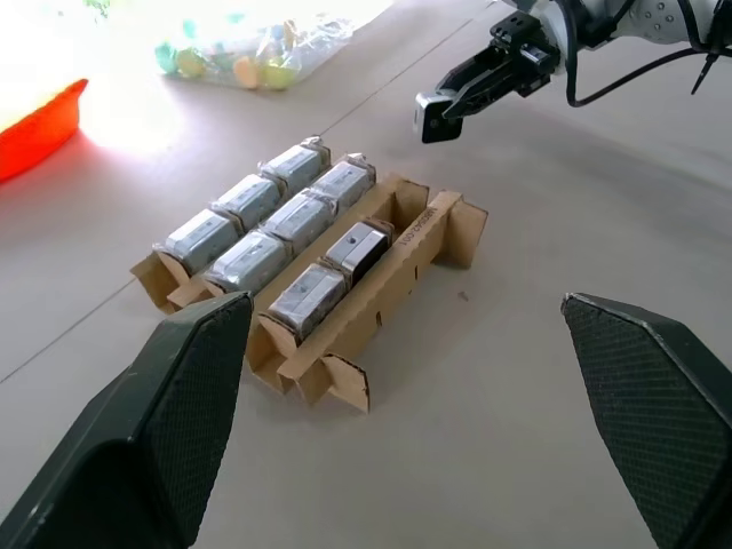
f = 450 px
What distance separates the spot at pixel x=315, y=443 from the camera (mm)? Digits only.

238

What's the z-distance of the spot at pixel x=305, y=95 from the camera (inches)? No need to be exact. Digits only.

20

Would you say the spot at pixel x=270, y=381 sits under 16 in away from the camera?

Yes.

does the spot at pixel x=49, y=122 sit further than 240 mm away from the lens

Yes.

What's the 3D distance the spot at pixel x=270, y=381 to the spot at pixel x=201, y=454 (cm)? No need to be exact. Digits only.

19

